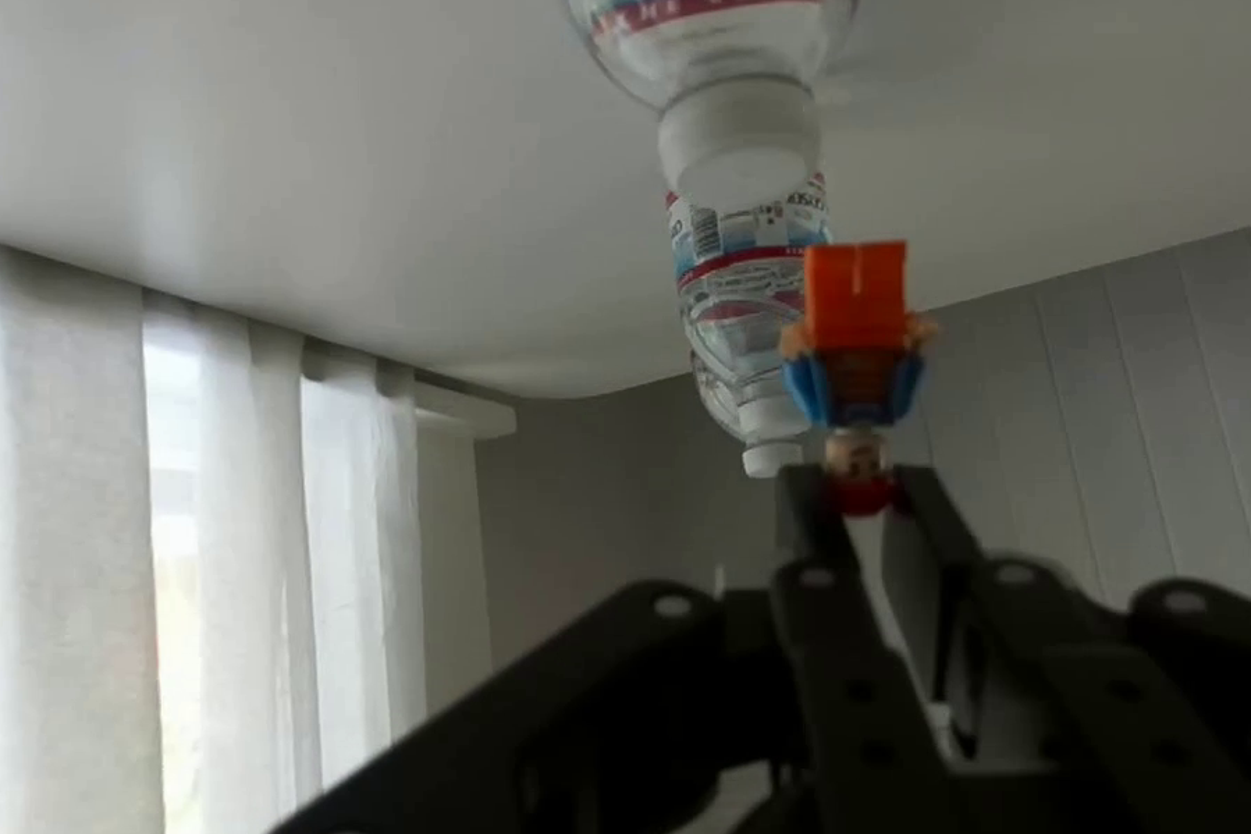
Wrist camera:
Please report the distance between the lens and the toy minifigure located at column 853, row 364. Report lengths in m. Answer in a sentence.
Seen from the camera, the toy minifigure located at column 853, row 364 lies at a depth of 0.161 metres.

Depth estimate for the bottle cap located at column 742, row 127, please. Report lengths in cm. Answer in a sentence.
Measured from the camera, the bottle cap located at column 742, row 127 is 17.1 centimetres away.

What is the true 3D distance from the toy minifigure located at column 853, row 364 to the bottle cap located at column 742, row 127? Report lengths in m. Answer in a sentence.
The estimated distance from the bottle cap located at column 742, row 127 to the toy minifigure located at column 853, row 364 is 0.045 metres.

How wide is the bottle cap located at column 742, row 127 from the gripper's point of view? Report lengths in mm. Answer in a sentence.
To grasp the bottle cap located at column 742, row 127, the gripper must open about 27 millimetres.

